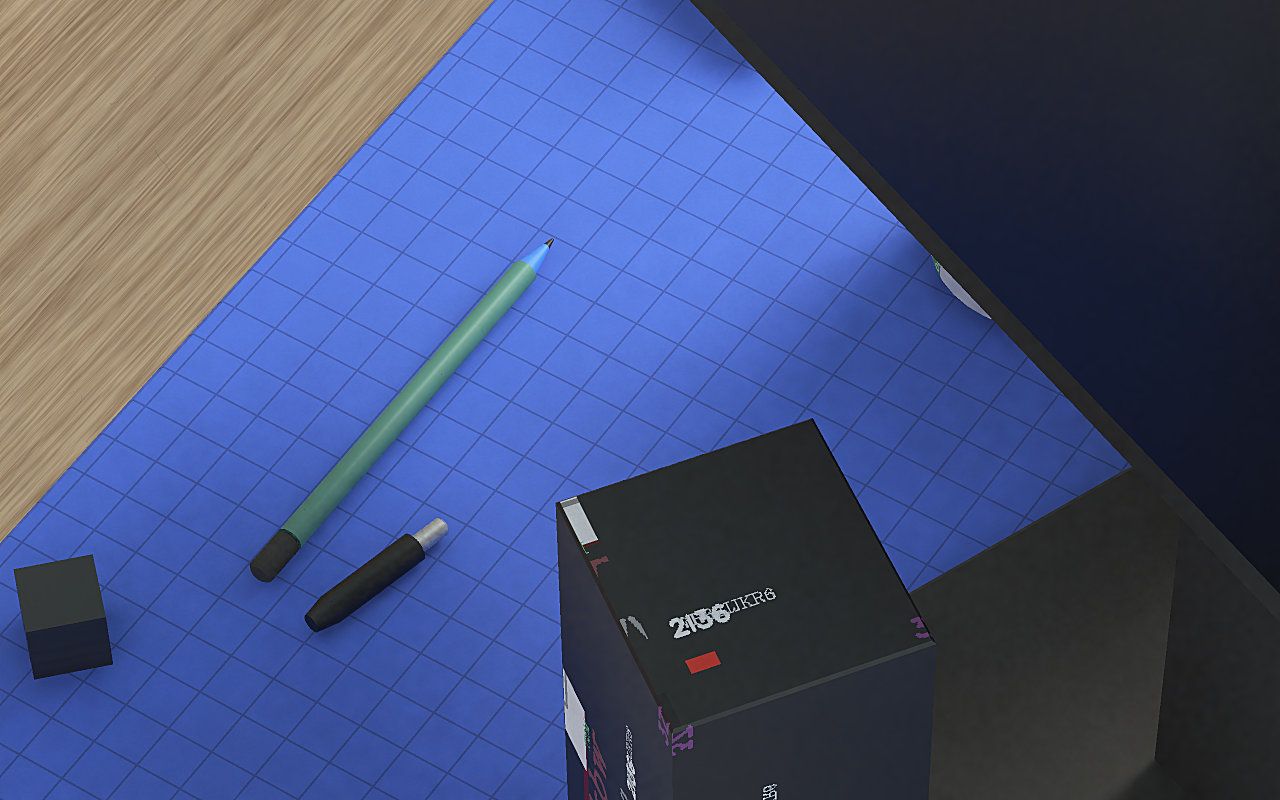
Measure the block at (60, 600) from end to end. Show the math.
Physical span ~ 3.0 cm
Opposite edges: (53, 562), (74, 671)
Span in pixels = sqrt((74 - 53)**2 + (671 - 562)**2) = 111 px
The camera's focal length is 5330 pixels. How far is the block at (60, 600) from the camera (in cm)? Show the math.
Depth = focal length * physical span / span in pixels = 5330 * 3.0 / 111 = 144.1 cm
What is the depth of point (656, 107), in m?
1.572
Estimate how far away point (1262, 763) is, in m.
1.356
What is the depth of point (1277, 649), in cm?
131.8
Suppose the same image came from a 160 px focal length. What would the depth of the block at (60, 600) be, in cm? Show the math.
Depth = focal length * physical span / span in pixels = 160 * 3.0 / 111 = 4.3 cm
